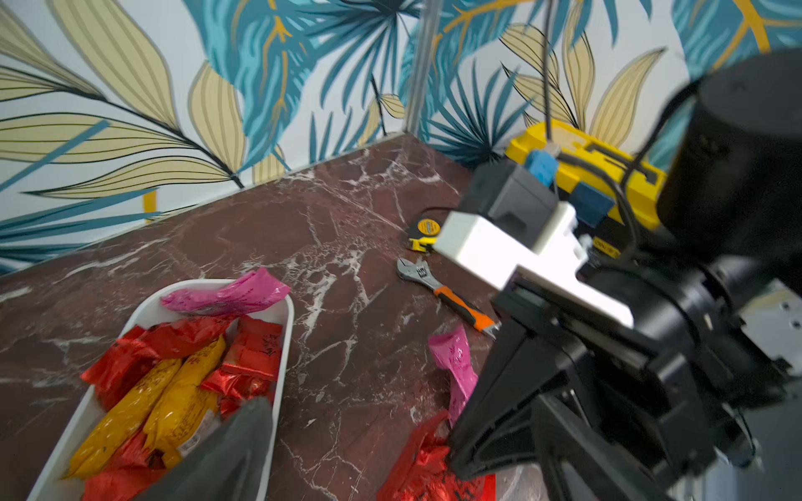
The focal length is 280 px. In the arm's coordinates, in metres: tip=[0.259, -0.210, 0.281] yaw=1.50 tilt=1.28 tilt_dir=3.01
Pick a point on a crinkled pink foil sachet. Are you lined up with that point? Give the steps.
Crinkled pink foil sachet: at (449, 347)
Going straight down, the gripper lands: below the picture
Offset right in the picture ≈ 0.105 m
Offset up in the picture ≈ 0.142 m
Picture right, in the arm's axes = (cos(yaw), sin(yaw)) = (cos(1.50), sin(1.50)) = (0.071, 0.997)
Picture up, in the arm's axes = (-sin(yaw), cos(yaw)) = (-0.997, 0.071)
Move = offset right × picture right + offset up × picture up = 0.105 × (0.071, 0.997) + 0.142 × (-0.997, 0.071) = (-0.134, 0.115) m
Goal = tip + move = (0.259, -0.210) + (-0.134, 0.115) = (0.125, -0.095) m
Length of the move = √((-0.134)² + 0.115²) = 0.177 m
Lined up (within 0.02 m)? 0.177 ≥ 0.02, so no
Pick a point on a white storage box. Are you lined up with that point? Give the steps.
White storage box: at (82, 421)
Going straight down, the gripper lands: below the picture
Offset right in the picture ≈ -0.235 m
Offset up in the picture ≈ 0.043 m
Picture right, in the arm's axes = (cos(yaw), sin(yaw)) = (cos(1.50), sin(1.50)) = (0.071, 0.997)
Picture up, in the arm's axes = (-sin(yaw), cos(yaw)) = (-0.997, 0.071)
Move = offset right × picture right + offset up × picture up = -0.235 × (0.071, 0.997) + 0.043 × (-0.997, 0.071) = (-0.060, -0.231) m
Goal = tip + move = (0.259, -0.210) + (-0.060, -0.231) = (0.199, -0.441) m
Length of the move = √((-0.060)² + (-0.231)²) = 0.239 m
Lined up (within 0.02 m)? 0.239 ≥ 0.02, so no
